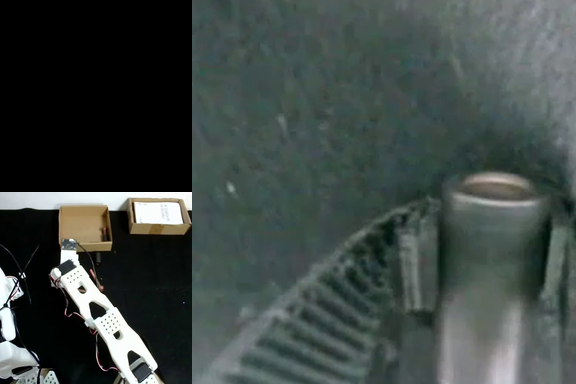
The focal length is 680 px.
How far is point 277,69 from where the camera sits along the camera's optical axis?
0.148 metres

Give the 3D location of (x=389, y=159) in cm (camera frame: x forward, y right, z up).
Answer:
(14.8, 0.1, 0.7)

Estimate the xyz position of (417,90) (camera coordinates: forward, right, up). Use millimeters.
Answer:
(141, 7, 21)

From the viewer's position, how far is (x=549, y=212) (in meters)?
0.121

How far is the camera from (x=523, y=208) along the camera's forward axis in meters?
0.116

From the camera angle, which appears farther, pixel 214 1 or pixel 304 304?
pixel 214 1

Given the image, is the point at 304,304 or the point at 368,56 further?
the point at 368,56

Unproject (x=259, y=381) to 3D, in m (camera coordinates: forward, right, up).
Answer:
(0.092, -0.015, -0.023)

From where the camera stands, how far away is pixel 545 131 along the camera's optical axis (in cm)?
13.7

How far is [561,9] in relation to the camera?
127mm

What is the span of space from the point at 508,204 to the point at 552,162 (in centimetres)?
2.8

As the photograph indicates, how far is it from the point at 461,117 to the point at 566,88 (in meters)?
0.022

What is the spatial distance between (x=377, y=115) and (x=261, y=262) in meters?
0.046

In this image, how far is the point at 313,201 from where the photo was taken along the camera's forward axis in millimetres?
157

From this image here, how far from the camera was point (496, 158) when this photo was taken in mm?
142

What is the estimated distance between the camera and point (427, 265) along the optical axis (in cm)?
12.3

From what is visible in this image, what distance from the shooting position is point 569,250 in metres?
0.111

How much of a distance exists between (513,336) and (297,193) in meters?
0.059

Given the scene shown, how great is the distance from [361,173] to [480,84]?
1.29 inches
